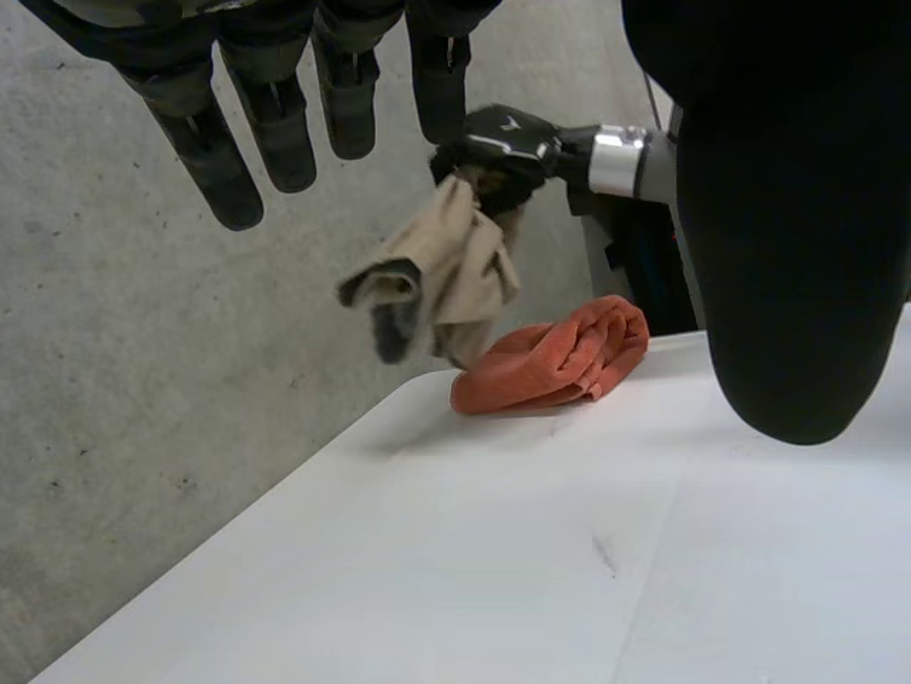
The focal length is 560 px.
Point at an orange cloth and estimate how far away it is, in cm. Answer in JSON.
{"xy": [548, 364], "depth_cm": 61.6}
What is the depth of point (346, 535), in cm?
56.3
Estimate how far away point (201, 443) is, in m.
0.697
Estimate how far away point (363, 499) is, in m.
0.624
